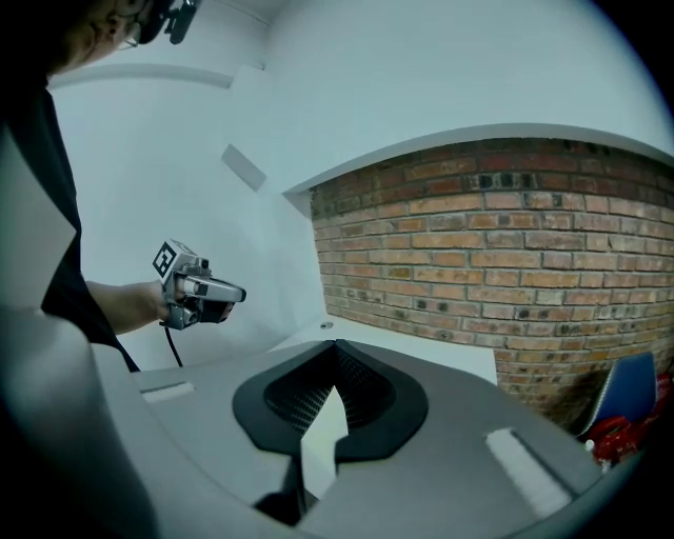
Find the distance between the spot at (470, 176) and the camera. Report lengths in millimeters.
I'd estimate 354 millimeters.
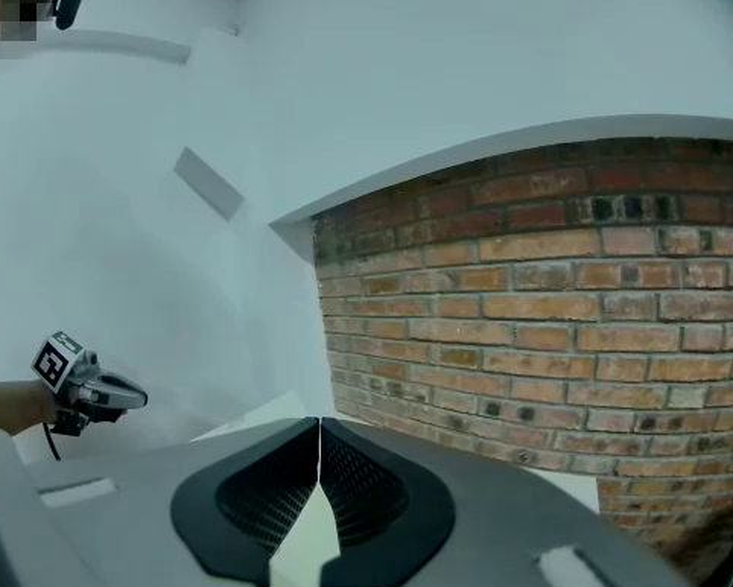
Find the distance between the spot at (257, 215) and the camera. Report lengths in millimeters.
I'd estimate 582 millimeters.
